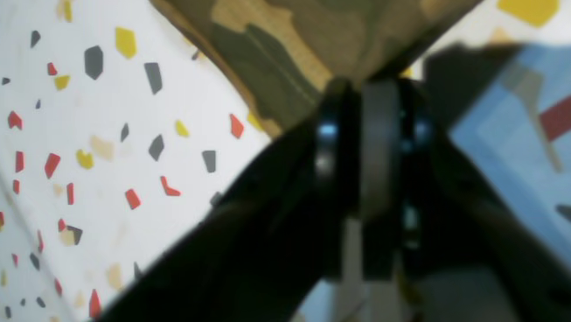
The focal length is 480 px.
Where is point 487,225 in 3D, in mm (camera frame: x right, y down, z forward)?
(32, 10, 71)

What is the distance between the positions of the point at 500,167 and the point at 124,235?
0.476ft

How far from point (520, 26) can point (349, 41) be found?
4.3 centimetres

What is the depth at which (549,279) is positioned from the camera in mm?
61

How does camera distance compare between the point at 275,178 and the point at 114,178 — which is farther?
the point at 114,178

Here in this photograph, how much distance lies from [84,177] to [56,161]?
0.87 inches

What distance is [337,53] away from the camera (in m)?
0.123

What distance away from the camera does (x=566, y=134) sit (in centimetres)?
8.7

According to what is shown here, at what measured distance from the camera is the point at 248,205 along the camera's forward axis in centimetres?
8.3

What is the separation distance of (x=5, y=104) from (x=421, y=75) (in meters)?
0.212

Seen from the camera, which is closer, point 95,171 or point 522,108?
point 522,108

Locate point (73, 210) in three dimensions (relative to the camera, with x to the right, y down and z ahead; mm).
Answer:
(-86, 20, 217)

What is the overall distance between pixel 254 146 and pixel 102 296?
0.108 metres

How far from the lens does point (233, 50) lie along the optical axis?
0.478 feet

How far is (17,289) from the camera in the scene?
0.264 meters

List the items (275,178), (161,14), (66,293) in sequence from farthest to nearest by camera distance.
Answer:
(66,293) → (161,14) → (275,178)

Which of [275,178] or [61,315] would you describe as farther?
[61,315]

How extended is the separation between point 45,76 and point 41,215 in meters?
0.062

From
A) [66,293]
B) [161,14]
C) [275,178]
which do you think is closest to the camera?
[275,178]

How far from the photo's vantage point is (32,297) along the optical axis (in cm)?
25.3

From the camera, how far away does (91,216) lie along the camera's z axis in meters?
0.208

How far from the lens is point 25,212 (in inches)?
9.63

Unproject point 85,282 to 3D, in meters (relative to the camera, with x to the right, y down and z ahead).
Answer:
(-0.081, 0.050, 0.216)
